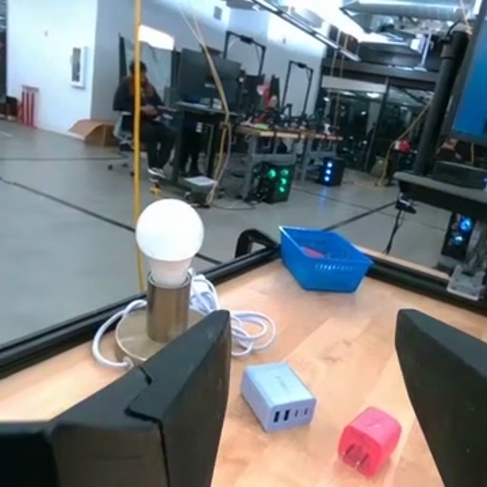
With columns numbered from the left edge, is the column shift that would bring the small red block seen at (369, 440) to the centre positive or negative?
Negative.
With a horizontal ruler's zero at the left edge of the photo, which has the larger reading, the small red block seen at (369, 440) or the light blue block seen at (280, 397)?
The small red block.
